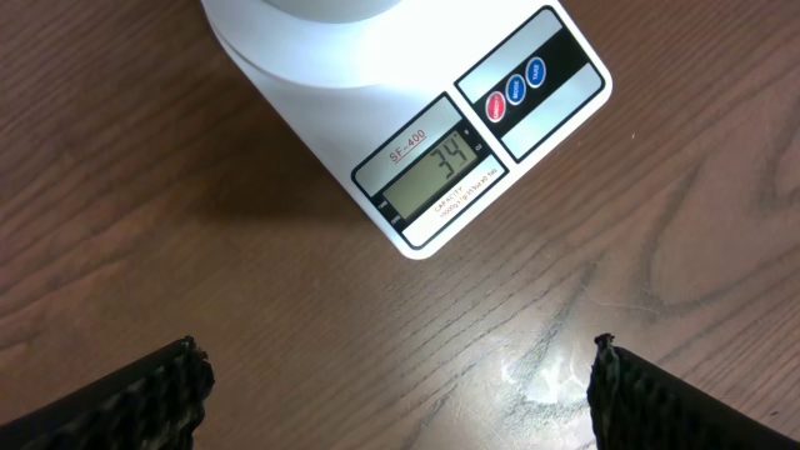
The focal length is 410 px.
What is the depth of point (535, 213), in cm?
23.7
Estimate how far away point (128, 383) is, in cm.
7.1
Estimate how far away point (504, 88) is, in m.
0.217
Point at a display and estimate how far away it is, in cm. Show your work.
Position in the image: (434, 170)
Opposite edges: (393, 205), (467, 143)
Apparent size = √((467 - 393)² + (205 - 143)²) = 97 px
Physical size ≈ 5.1 cm
Distance from the camera = focal length × physical size / apparent size = 410 × 5.1 / 97 = 21.6 cm
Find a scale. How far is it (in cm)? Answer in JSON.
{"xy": [431, 91], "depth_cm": 21.3}
